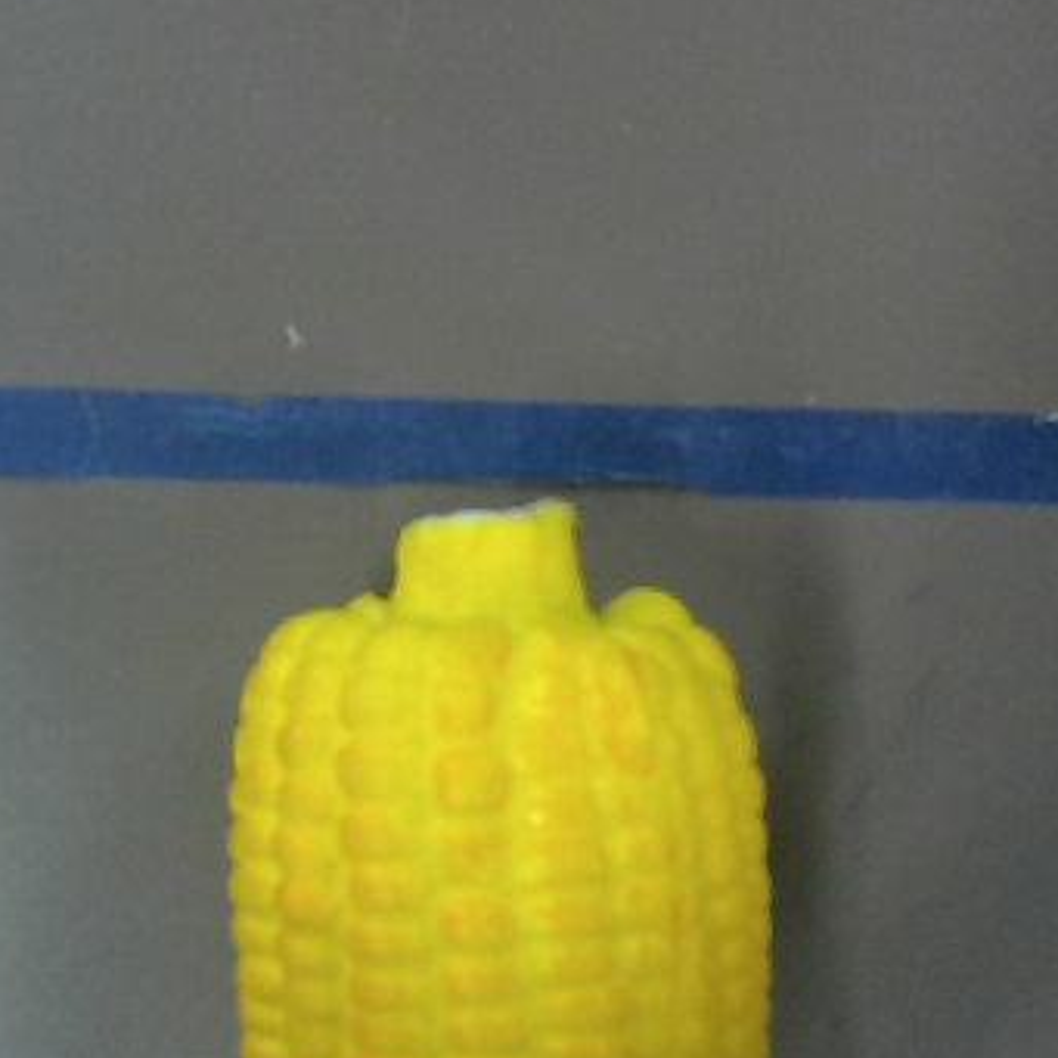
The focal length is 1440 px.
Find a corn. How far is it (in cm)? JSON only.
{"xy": [504, 882], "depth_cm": 11.6}
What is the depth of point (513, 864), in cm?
11.6
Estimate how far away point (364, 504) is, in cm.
16.1
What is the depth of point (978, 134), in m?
0.157
